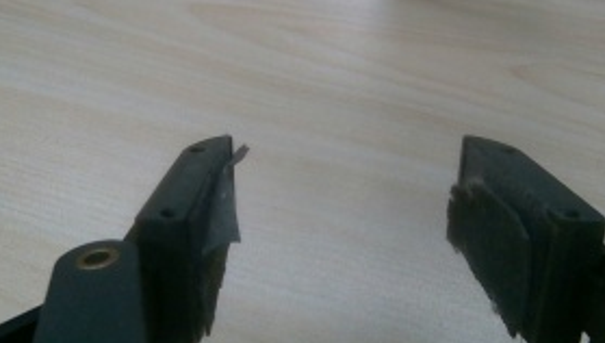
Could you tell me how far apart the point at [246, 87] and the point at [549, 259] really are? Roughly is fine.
0.15 metres
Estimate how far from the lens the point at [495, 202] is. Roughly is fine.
0.08 metres
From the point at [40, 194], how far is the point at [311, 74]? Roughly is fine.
0.11 metres
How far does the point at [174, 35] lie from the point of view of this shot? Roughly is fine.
0.21 metres
